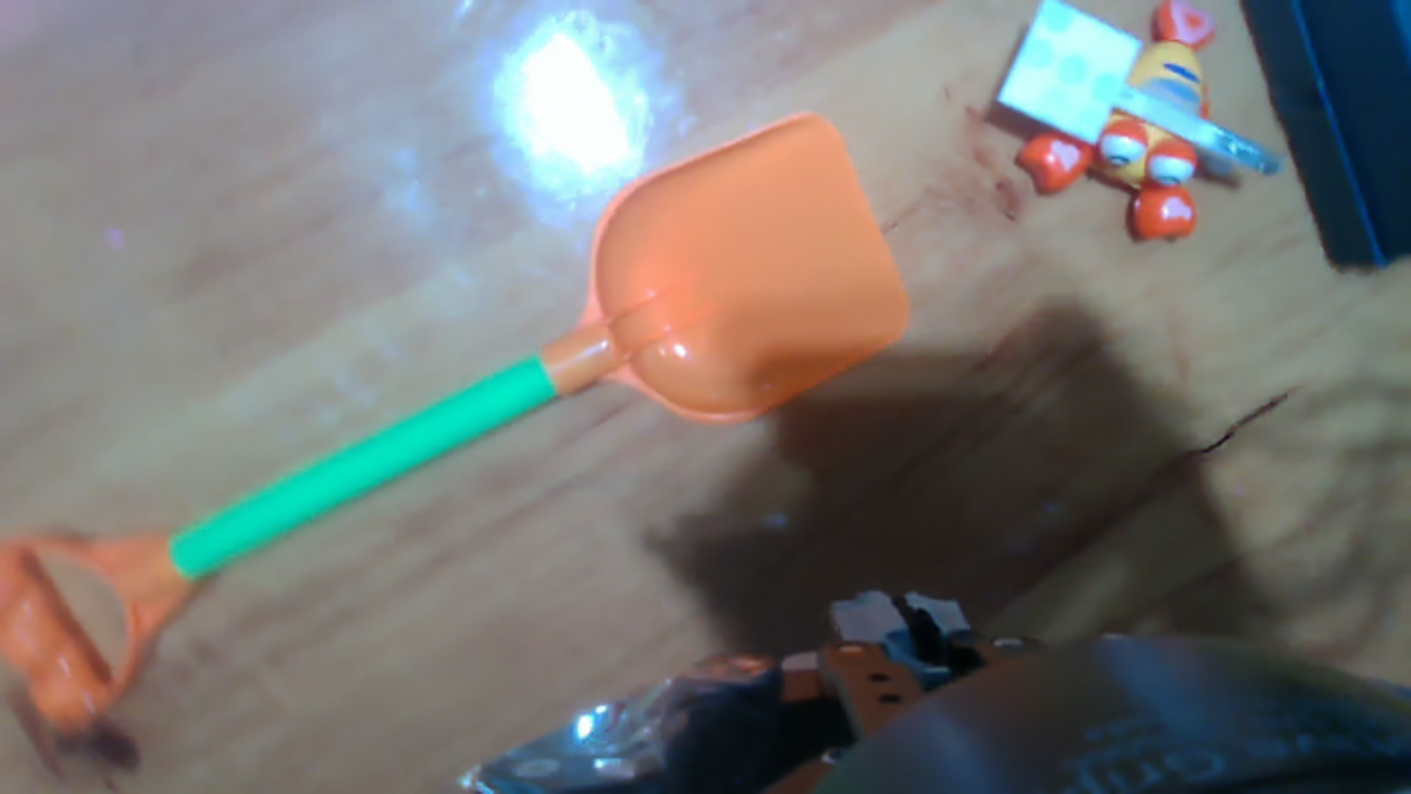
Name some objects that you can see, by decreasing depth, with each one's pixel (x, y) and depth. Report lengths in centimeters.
- orange toy shovel: [733, 281], 39.6 cm
- red and yellow toy: [1134, 153], 37.6 cm

